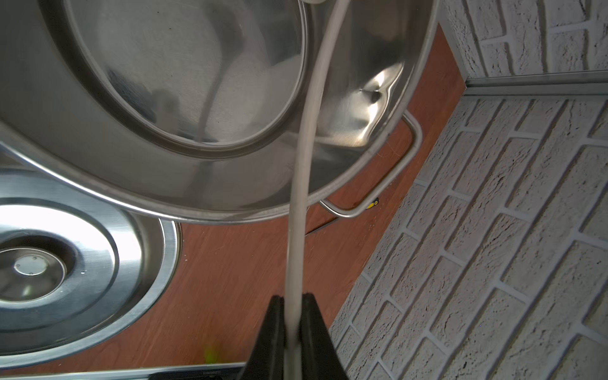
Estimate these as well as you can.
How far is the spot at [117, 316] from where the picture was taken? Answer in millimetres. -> Its depth is about 269 millimetres.
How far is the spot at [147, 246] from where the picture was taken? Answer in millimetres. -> Its depth is about 261 millimetres.
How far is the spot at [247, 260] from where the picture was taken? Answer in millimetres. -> Its depth is about 347 millimetres.
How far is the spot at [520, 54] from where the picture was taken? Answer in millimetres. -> Its depth is about 394 millimetres.
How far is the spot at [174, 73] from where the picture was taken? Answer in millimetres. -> Its depth is about 224 millimetres.
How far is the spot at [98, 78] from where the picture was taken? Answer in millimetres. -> Its depth is about 198 millimetres.
